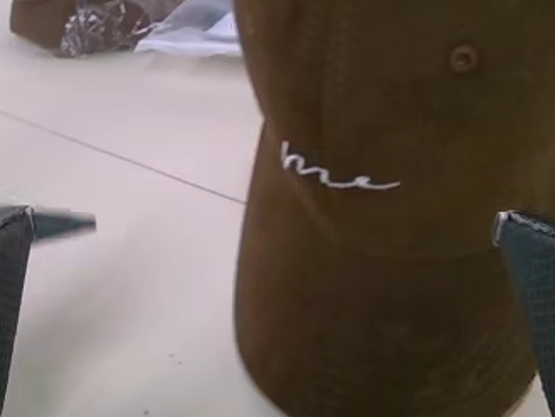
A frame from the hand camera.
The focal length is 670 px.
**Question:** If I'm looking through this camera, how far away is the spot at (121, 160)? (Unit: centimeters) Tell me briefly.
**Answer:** Depth: 50.6 cm.

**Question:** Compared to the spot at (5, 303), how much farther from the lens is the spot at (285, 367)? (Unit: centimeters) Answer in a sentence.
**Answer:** It's 23.2 cm farther away.

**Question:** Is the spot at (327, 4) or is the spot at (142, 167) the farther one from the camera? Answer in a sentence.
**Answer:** The spot at (142, 167) is the more distant one.

